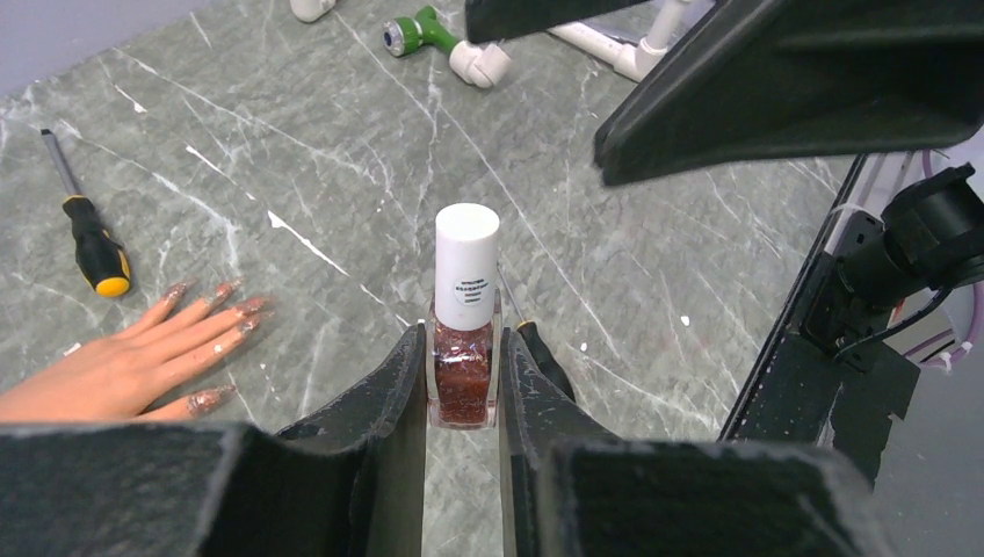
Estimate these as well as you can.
I need the width of the white cap at pixel 465,255. A rough figure will do. 14 millimeters.
Determine the length of the white cap at pixel 465,255. A rough figure will do. 32 millimeters.
is the polish bottle over 40 millimeters wide
Reply YES or NO. NO.
Please report the distance between the lens and the white cap at pixel 465,255. A rough figure will do. 116 millimeters.
